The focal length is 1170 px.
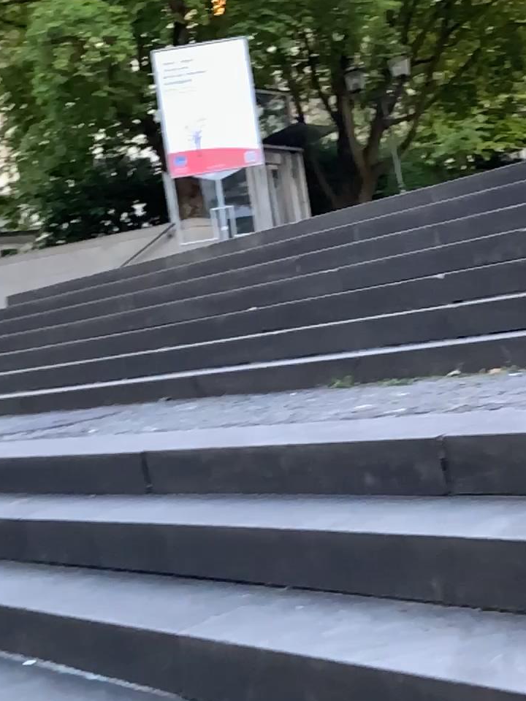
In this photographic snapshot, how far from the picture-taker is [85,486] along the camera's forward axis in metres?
4.00

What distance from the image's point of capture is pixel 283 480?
126 inches

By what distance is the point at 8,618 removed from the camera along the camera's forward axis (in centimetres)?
338

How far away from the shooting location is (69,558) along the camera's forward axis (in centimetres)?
357

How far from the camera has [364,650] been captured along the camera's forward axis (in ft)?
7.11

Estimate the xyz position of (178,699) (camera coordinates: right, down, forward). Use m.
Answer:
(-0.18, 0.75, 2.56)

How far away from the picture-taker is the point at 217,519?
3120mm

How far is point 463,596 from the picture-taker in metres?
2.31

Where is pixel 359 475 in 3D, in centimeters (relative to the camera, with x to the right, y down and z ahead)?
(25, 32, 297)

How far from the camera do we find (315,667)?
222cm

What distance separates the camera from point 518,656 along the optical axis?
1915mm
